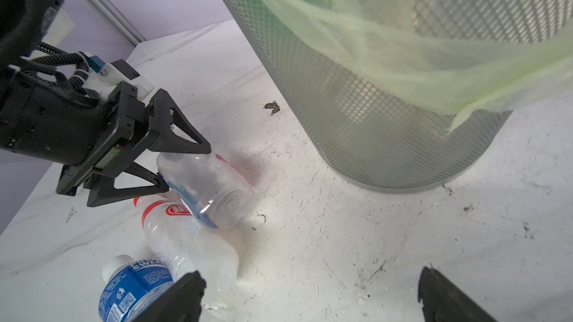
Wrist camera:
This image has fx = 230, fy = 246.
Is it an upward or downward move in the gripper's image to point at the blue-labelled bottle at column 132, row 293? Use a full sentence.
As shown by the wrist cam, the gripper reaches the blue-labelled bottle at column 132, row 293 in aim by moving down.
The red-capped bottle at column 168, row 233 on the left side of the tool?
Yep.
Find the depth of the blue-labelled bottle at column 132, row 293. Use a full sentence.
From the viewpoint of this photo, the blue-labelled bottle at column 132, row 293 is 8.5 inches away.
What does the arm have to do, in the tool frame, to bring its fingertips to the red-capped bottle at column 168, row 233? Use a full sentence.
The TCP reaches the red-capped bottle at column 168, row 233 after a tool-frame translation of 5.9 inches to the left, 3.6 inches down and 4.7 inches forward.
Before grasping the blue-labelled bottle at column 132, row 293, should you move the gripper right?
Nope.
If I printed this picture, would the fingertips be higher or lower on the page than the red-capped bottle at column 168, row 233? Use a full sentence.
The fingertips are lower in the picture.
